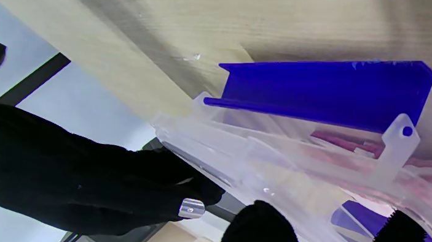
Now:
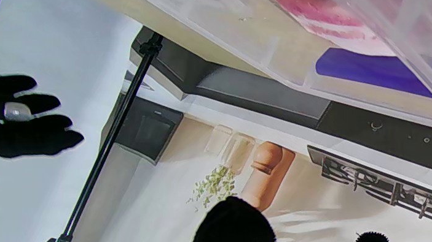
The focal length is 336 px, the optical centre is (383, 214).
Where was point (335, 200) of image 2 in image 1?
out of view
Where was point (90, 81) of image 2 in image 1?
hidden
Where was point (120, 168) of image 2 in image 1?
out of view
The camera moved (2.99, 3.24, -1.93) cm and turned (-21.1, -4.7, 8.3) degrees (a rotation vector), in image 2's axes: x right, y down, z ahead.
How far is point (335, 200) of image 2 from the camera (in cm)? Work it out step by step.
In image 1: out of view, so can't triangulate
Estimated depth ≈ 57.3 cm
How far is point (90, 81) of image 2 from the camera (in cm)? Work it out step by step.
In image 1: hidden, so can't triangulate
Estimated depth ≈ 83.8 cm
